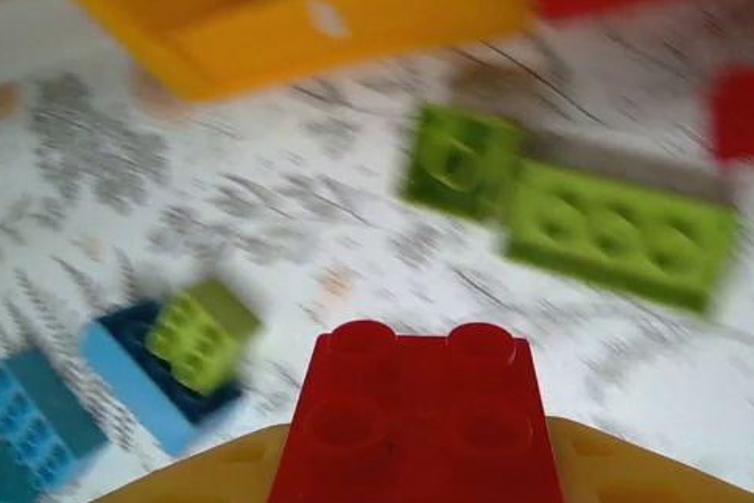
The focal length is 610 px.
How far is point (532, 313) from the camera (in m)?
0.200
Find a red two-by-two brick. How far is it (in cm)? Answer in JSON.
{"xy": [418, 488], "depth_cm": 6.2}
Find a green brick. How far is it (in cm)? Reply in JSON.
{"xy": [656, 245], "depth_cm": 17.2}
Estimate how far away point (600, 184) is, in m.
0.177
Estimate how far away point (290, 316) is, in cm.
23.9
